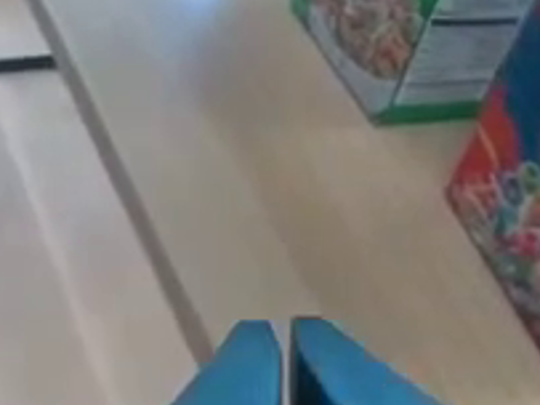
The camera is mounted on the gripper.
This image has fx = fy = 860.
Query: Say which is more distant from the camera: point (246, 403) or point (464, 230). Tell me briefly.
Result: Point (464, 230), by depth.
Query: Give the 3D distance separating point (110, 390) and point (126, 153). Answer in inches. Tell me briefly.
Result: Straight line: 5.8 in.
Query: Depth order question: does point (110, 390) come after point (504, 33) going away from the camera? Return a boolean.
Result: true
Query: Please report the distance between the lens and point (126, 153). Answer in inches. Tell me briefly.
Result: Roughly 9.6 in from the viewpoint.
Query: More than 6.6 in between the camera and point (293, 153)? Return a boolean.
Result: true
Query: What distance is point (123, 321) from the camera at (inches)? Tell me briefly.
Result: 15.2 in or so.
Query: Checking: how far is point (123, 321) from point (464, 230) (inches)? Tell me briefly.
Result: Straight line: 7.2 in.
